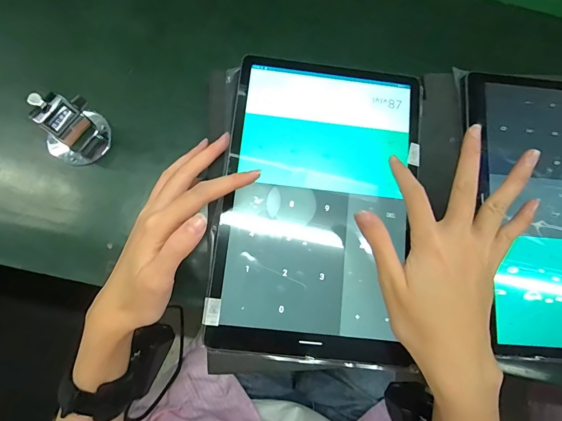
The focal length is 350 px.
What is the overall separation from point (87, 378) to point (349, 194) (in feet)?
0.816

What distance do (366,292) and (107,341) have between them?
20.2 centimetres

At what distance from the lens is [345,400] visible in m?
0.469

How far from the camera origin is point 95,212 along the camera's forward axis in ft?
1.017

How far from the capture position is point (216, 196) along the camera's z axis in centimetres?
25.7

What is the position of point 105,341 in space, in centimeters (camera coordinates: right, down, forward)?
(-12.9, 9.6, 25.6)

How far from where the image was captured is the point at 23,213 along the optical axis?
0.305 metres

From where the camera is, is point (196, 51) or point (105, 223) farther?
point (196, 51)

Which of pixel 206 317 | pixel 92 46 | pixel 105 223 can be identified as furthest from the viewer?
pixel 92 46

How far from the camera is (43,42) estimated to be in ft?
1.103

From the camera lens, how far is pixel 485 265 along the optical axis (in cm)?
25.1

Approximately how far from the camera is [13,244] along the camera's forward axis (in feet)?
0.976

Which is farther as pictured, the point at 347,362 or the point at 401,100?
the point at 401,100

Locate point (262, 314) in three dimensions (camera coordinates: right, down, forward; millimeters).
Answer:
(-14, 82, 276)

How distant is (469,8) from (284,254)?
35.5 cm

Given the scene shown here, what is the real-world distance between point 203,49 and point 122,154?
5.21 inches

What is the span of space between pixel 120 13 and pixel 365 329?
0.376 meters

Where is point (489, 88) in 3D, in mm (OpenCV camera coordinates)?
(201, -117, 336)

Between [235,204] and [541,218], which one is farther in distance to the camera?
[541,218]

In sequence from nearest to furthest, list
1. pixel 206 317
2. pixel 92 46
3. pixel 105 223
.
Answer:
pixel 206 317 < pixel 105 223 < pixel 92 46

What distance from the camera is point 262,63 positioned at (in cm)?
32.1

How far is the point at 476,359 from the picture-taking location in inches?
9.16

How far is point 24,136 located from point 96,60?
3.90 inches
